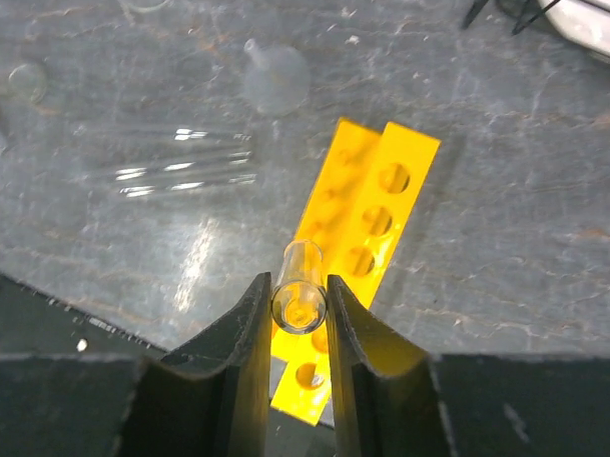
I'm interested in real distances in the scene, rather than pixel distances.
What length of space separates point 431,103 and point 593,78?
137 millimetres

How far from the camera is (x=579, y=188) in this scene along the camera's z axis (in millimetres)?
343

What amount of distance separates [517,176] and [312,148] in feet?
0.61

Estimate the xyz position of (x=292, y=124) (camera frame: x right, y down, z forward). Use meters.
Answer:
(-0.011, -0.097, 0.365)

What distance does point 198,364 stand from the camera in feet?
0.23

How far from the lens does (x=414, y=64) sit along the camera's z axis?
1.139 ft

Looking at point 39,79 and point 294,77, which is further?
point 39,79

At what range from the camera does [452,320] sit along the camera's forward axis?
1.208 feet

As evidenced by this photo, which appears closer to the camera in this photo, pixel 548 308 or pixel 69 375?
pixel 69 375

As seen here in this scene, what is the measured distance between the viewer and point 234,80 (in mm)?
366

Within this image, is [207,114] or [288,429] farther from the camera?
[288,429]

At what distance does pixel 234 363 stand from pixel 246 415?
1.6cm

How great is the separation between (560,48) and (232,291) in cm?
36.8

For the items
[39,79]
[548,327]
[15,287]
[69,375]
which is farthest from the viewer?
[15,287]

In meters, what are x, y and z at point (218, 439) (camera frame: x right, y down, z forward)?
(-0.014, 0.033, 0.061)

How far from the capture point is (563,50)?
332 mm

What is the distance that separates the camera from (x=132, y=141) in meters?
0.38

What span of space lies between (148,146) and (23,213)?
0.515 ft

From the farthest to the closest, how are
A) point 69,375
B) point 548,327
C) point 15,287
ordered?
point 15,287 > point 548,327 > point 69,375

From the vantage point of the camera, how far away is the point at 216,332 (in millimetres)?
91

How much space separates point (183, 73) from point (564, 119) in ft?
1.14

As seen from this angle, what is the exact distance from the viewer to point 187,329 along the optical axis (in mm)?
399

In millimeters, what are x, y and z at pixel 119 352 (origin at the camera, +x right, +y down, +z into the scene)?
(-195, 130, 409)
